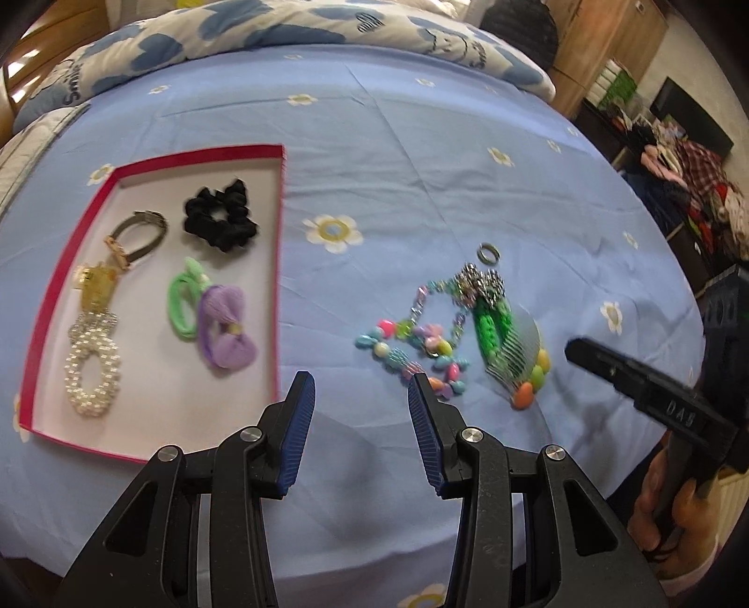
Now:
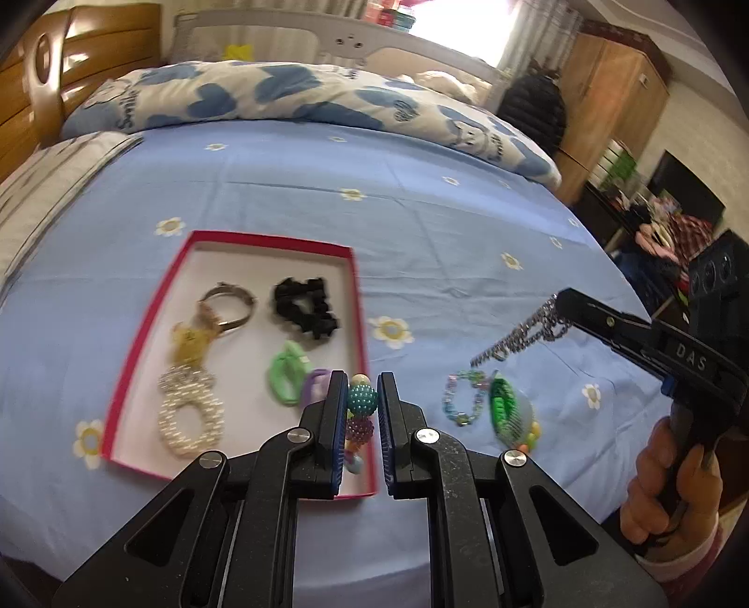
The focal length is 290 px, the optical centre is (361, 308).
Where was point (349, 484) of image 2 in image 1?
hidden
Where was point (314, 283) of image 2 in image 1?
[232, 188]
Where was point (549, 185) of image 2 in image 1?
[543, 95]
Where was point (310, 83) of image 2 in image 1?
[260, 11]
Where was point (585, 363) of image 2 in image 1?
[601, 276]
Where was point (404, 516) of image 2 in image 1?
[344, 493]
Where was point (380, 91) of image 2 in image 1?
[340, 7]
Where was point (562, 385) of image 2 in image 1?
[575, 300]
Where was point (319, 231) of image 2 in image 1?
[254, 138]
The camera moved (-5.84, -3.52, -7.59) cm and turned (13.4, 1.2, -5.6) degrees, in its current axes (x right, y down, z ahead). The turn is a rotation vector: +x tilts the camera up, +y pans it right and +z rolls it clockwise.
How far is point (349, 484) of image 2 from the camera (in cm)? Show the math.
Same point in image 1: hidden, so can't triangulate
Estimated depth ≈ 19.8 cm
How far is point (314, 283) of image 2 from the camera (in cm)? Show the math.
Same point in image 1: (232, 188)
Lens distortion: too large to triangulate
Estimated depth ≈ 30.9 cm
